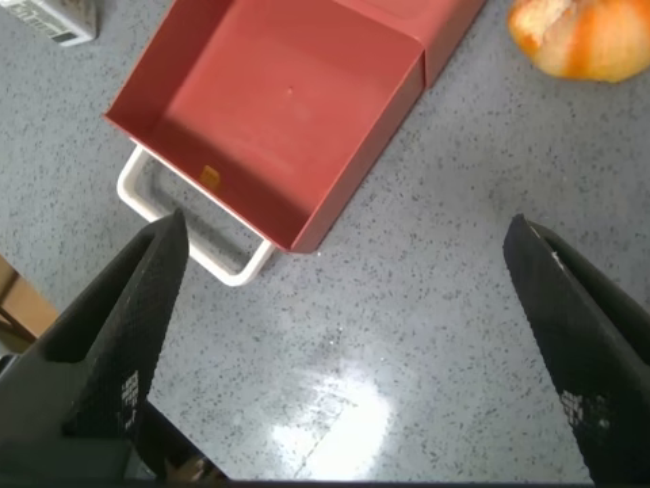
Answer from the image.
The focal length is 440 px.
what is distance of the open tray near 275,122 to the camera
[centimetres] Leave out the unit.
38.1
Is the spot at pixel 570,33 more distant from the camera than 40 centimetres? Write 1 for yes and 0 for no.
0
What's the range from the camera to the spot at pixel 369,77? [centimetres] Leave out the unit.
35.7
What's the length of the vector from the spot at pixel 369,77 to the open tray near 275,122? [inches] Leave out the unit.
3.4
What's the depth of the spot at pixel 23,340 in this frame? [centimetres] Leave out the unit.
48.9
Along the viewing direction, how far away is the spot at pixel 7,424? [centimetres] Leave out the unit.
6.5
